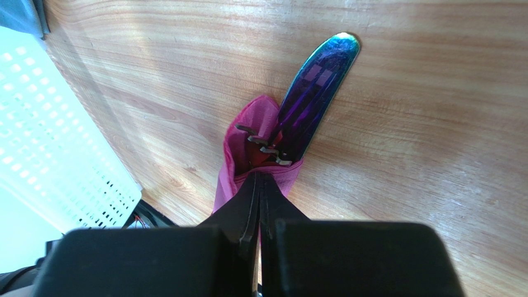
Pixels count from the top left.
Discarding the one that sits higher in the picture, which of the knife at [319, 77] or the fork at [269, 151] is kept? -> The fork
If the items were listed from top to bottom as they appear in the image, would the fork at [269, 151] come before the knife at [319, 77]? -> No
